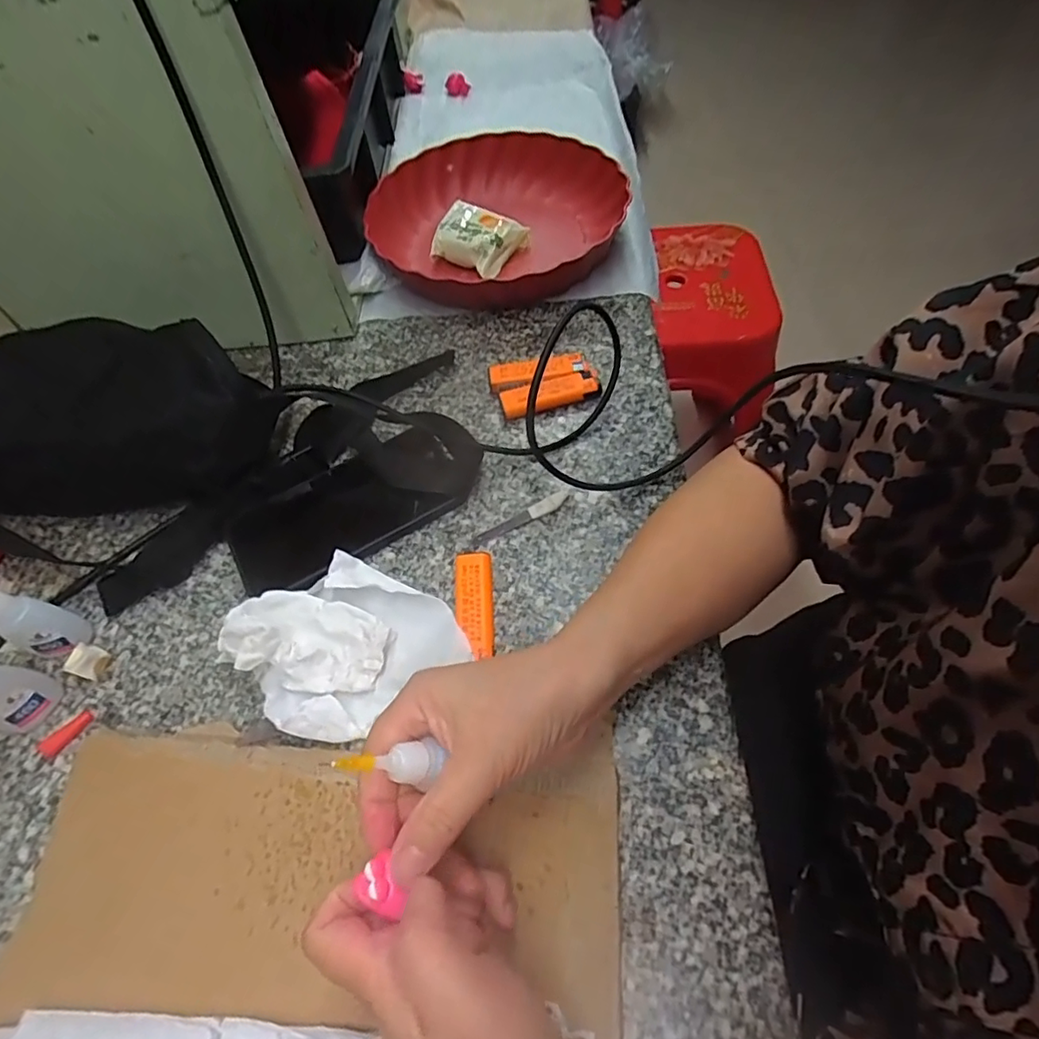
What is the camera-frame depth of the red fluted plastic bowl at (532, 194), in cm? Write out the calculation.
Edge pixels: (365, 234), (628, 207)
True span parallel to the image plane ≈ 26.6 cm
Span in the image = √((628 - 365)² + (234 - 207)²) = 264 px
Focal length ≈ 570 px
Distance from the camera = focal length · true span / span in the image = 570 · 26.6 / 264 = 57.4 cm
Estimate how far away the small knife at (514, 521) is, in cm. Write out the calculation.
Edge pixels: (468, 545), (568, 495)
True span parallel to the image plane ≈ 7.9 cm
Span in the image = √((568 - 468)² + (545 - 495)²) = 112 px
Distance from the camera = focal length · true span / span in the image = 570 · 7.9 / 112 = 40.2 cm
